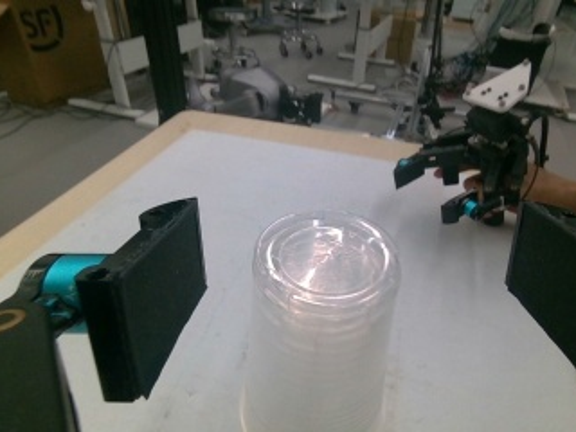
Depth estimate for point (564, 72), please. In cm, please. 309.0 centimeters.
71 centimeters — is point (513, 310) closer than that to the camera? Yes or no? Yes.
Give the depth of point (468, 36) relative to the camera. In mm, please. 3096 millimeters.
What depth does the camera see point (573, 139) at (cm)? 216.4 centimeters.
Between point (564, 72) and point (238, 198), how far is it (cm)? 372.7 centimeters.
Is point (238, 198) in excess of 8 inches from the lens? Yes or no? Yes.
